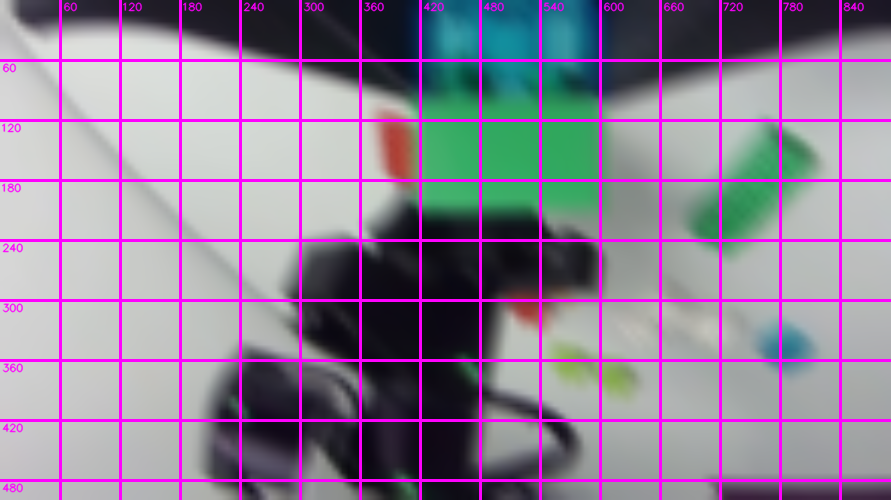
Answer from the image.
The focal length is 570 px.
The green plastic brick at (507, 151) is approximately 19 mm in width.
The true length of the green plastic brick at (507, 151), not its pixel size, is 31 mm.
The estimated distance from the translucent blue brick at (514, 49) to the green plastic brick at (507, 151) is 17 mm.
